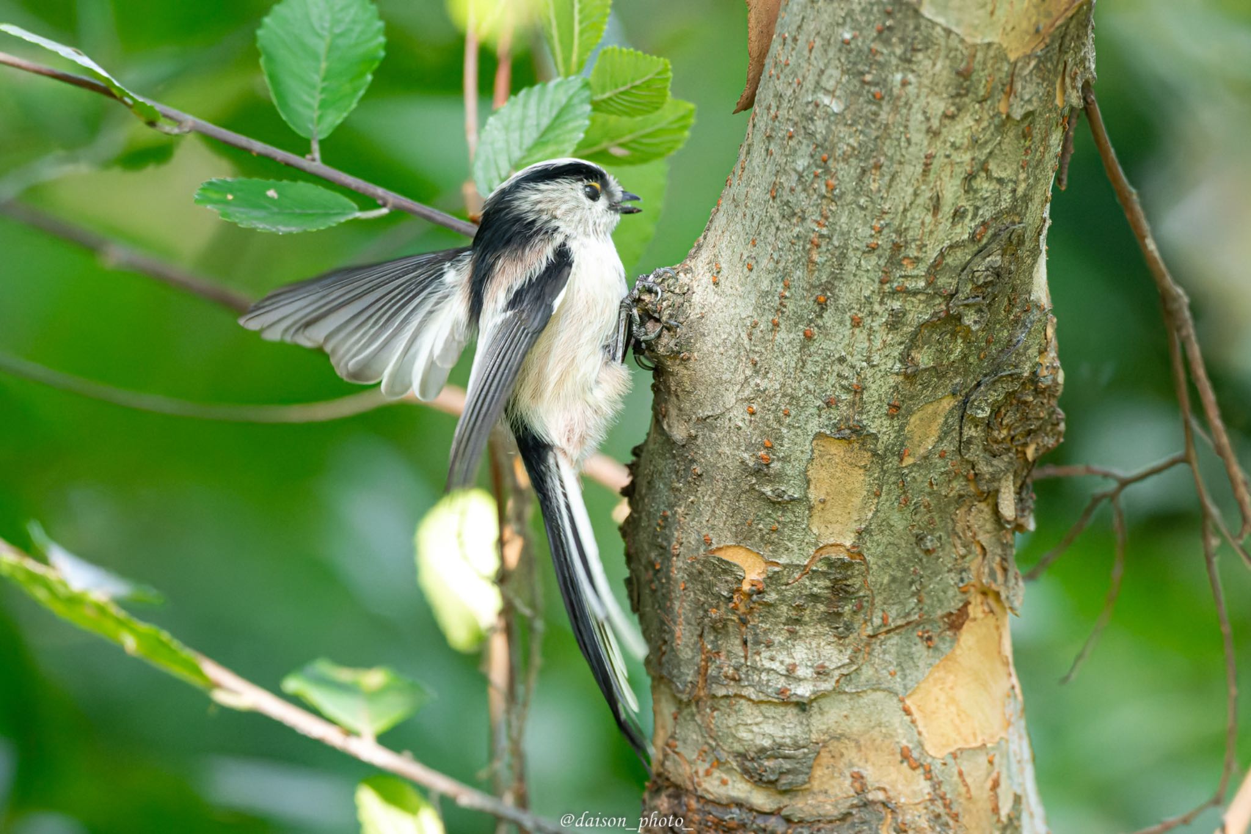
Relative to the camera, the green leaf located at (277, 204) sits at a depth of 26.2 cm.
The actual length of the green leaf located at (277, 204) is close to 3.5 cm.
